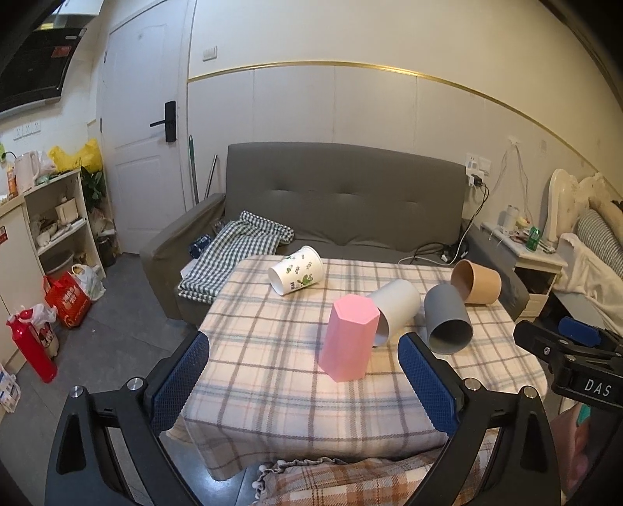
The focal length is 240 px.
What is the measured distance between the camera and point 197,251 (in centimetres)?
91.3

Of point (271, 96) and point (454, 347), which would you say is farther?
point (271, 96)

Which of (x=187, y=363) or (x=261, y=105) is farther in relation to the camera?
(x=261, y=105)

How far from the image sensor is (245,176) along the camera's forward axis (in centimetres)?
106.7

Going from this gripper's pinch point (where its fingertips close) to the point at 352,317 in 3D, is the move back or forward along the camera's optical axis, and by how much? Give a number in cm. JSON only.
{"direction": "forward", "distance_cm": 11.0}

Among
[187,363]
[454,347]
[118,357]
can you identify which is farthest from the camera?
[118,357]

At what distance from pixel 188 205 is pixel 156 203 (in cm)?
28.2

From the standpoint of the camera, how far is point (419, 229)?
1.012 meters

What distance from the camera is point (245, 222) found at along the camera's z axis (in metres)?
1.055

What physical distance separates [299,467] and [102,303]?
1.537 meters

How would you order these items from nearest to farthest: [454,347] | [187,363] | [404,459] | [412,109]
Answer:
[187,363] < [404,459] < [454,347] < [412,109]

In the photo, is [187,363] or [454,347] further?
[454,347]

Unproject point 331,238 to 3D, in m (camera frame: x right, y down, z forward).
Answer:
(0.131, -0.129, 1.095)

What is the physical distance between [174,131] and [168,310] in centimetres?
100.9

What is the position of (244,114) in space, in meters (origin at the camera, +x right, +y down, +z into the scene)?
(-0.294, -0.773, 1.011)

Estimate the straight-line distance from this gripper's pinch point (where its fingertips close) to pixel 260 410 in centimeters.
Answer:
17.1

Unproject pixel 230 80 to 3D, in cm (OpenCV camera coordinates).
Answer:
(-37.2, -96.3, 91.8)

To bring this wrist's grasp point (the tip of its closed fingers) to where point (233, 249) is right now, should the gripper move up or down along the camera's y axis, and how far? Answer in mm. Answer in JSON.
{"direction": "up", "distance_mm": 101}

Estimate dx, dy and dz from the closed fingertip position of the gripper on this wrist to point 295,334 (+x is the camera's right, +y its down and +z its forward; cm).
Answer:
(-1.1, 6.5, 21.3)

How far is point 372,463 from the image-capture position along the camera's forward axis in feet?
0.599

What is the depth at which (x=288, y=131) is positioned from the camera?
1.032 m

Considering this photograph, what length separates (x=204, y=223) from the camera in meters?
1.017

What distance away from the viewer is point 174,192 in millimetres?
1290

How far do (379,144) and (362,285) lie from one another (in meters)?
0.854

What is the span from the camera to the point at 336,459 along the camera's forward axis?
0.643 ft

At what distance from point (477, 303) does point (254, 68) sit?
1313 millimetres

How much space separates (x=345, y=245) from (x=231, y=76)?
3.476 feet
